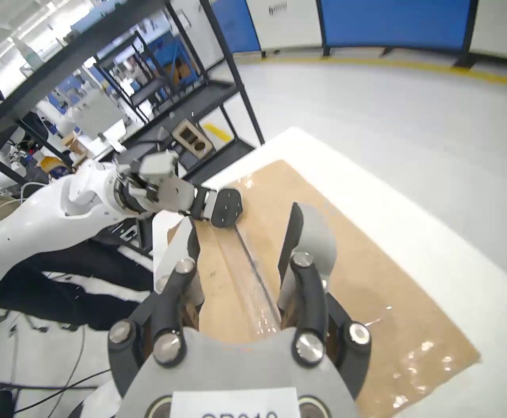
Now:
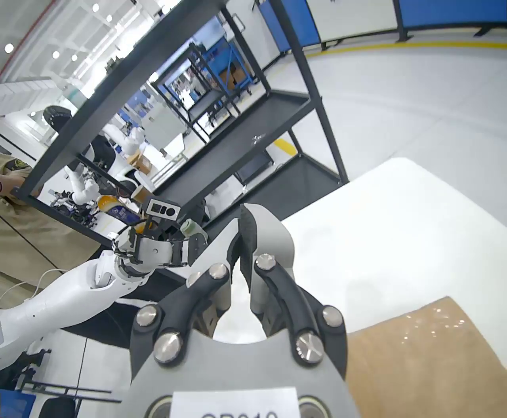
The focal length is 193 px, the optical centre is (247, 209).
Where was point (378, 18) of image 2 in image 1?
[307, 35]
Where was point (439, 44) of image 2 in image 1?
[351, 62]
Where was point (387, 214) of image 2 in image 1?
[281, 161]
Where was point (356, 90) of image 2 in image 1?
[287, 94]
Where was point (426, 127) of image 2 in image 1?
[335, 125]
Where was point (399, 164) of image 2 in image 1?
[292, 132]
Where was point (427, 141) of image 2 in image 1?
[335, 135]
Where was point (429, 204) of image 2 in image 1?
[304, 152]
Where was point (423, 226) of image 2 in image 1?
[299, 164]
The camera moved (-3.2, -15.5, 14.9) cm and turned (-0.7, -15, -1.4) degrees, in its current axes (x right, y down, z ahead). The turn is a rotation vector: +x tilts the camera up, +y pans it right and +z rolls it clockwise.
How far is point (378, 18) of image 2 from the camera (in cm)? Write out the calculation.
Match in image 1: (307, 35)
Lens distortion: too large to triangulate
Depth ≈ 182.2 cm
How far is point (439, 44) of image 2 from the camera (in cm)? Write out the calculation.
Match in image 1: (351, 62)
Lens distortion: too large to triangulate
Depth ≈ 144.7 cm
